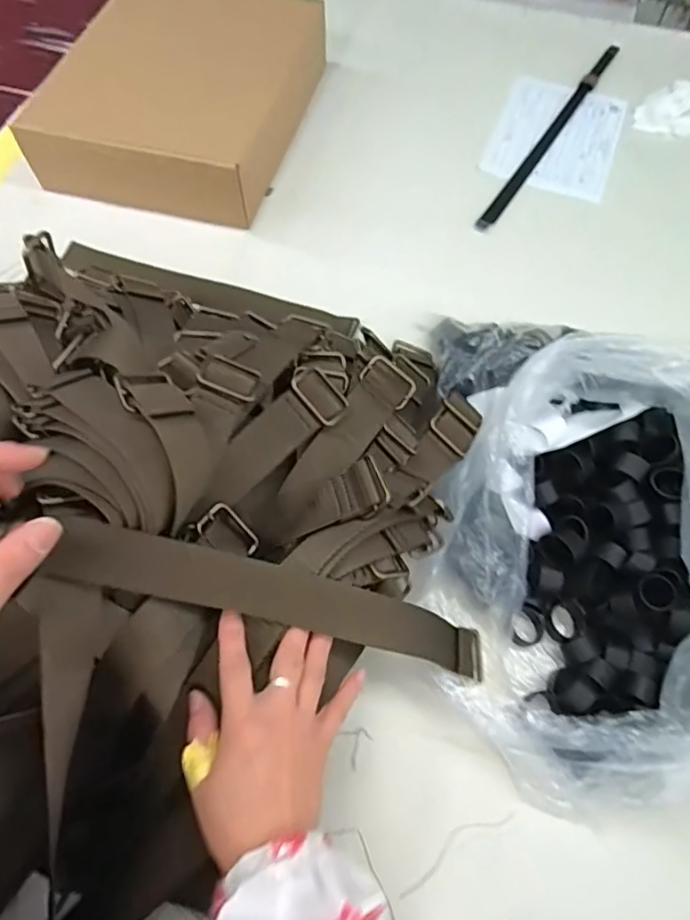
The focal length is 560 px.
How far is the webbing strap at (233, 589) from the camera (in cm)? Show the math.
Endpoints: (57, 546), (481, 647)
Real size: about 29.1 cm
Apparent size = sqrt((481 - 57)^2 + (647 - 546)^2) = 436 px
Distance from the camera = focal length * real size / apparent size = 560 * 29.1 / 436 = 37.4 cm
